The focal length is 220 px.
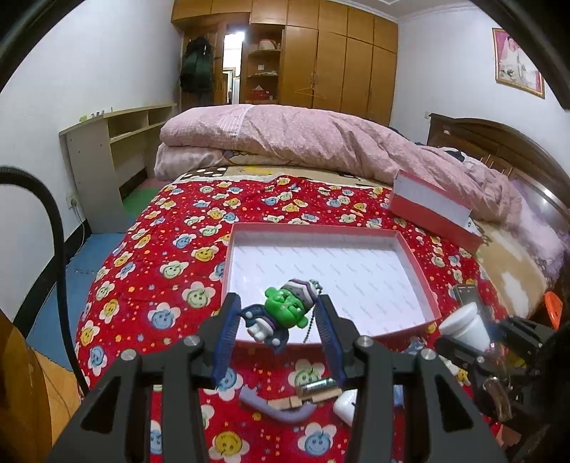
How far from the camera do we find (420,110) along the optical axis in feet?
6.098

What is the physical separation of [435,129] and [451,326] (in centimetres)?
249.0

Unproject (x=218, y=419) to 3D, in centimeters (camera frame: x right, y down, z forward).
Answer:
(-5.7, 17.3, 15.8)

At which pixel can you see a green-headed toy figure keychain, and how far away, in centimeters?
(281, 313), 10.6 centimeters

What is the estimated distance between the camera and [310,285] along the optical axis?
4.66 inches

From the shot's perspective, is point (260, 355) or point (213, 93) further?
point (213, 93)

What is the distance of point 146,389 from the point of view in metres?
0.061

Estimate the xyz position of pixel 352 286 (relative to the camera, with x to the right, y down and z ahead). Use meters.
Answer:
(0.107, 0.060, 0.290)

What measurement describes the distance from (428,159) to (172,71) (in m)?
2.947

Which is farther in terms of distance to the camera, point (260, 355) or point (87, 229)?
point (87, 229)

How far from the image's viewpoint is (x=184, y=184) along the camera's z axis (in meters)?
0.547

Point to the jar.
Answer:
(465,326)

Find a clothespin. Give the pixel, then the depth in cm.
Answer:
(289,404), 17.1 cm

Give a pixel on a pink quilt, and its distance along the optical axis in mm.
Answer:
(303, 142), 710 mm

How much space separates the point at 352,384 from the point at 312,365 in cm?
16.5

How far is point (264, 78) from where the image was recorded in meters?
2.448

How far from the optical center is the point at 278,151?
2.309 ft

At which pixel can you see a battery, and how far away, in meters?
[317,386], 0.175 meters

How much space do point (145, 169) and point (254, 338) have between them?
2335 mm

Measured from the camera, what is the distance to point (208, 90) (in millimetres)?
2256

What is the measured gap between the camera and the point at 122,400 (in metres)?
0.042
